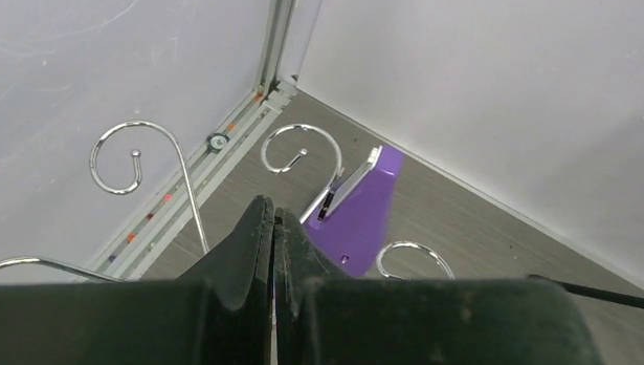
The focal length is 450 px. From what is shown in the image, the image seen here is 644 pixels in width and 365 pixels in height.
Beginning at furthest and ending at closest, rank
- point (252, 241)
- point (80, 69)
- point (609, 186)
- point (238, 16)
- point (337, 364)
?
point (609, 186) → point (238, 16) → point (80, 69) → point (252, 241) → point (337, 364)

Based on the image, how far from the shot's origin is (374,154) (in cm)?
48.9

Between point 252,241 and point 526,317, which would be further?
point 252,241

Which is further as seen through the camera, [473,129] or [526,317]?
[473,129]

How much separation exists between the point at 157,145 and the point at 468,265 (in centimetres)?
47.0

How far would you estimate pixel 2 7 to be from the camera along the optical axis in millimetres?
265

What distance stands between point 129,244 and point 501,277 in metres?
0.532

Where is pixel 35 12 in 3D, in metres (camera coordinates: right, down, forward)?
(-0.199, -0.118, 0.290)

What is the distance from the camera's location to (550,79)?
595mm

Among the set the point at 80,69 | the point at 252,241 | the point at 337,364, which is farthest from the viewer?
the point at 80,69

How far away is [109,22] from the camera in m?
0.364

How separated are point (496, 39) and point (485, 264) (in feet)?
1.048

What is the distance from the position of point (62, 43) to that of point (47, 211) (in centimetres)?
18.4

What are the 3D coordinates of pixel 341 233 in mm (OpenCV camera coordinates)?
(23, 62, 566)

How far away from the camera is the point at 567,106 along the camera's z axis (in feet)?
2.002

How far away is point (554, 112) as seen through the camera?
2.046 ft

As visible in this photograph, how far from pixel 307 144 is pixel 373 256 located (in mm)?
219

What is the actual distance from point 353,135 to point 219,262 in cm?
67.7

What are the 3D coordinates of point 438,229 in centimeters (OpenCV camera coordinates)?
(17.2, 6.9, 70.1)

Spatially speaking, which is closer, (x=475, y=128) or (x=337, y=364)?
(x=337, y=364)

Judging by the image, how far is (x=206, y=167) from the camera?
689 millimetres

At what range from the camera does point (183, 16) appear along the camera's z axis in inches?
18.29

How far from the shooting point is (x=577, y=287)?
636 mm
